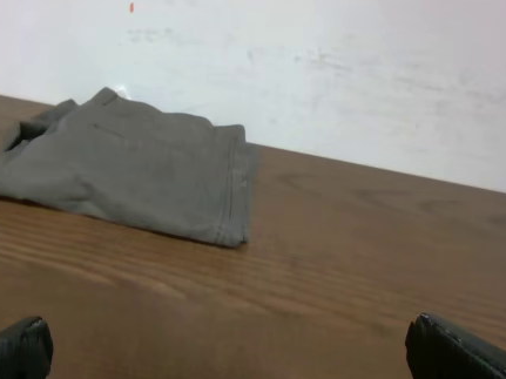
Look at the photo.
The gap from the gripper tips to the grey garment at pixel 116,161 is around 36 cm.
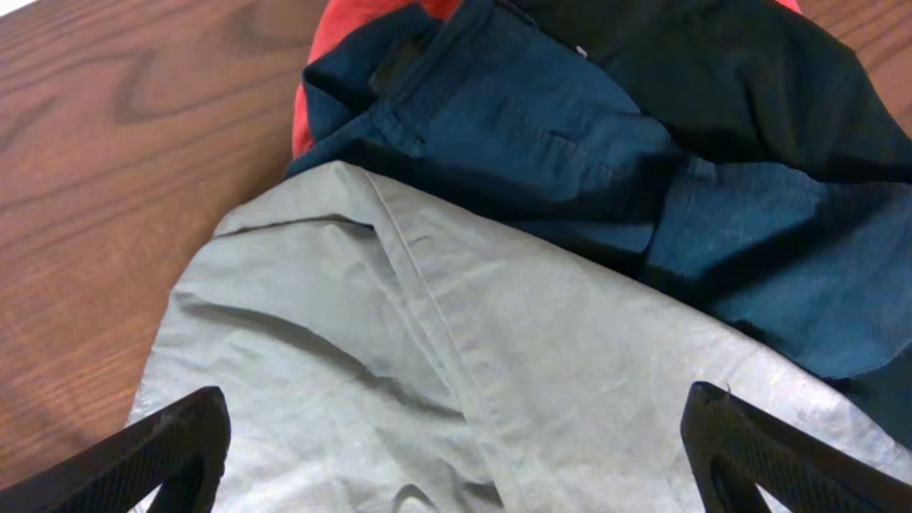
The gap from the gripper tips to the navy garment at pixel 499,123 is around 22 cm.
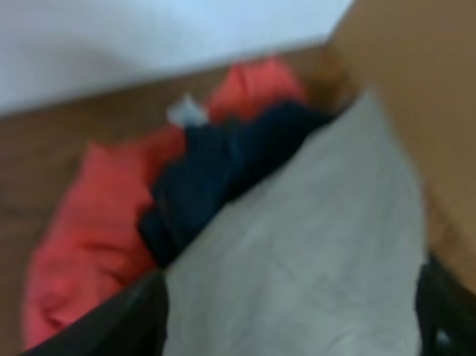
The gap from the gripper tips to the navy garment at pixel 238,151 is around 26 cm.
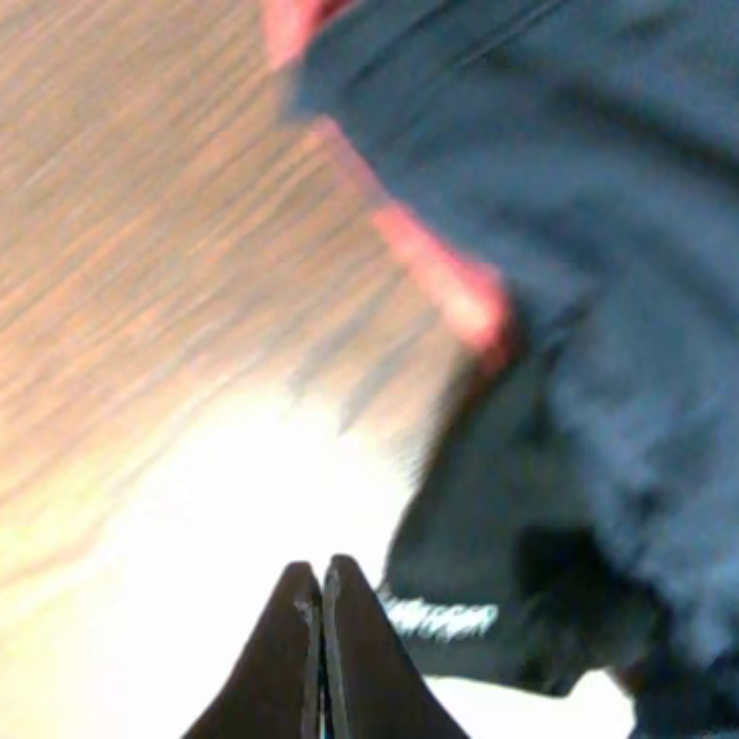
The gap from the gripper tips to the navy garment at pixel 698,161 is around 20 cm.
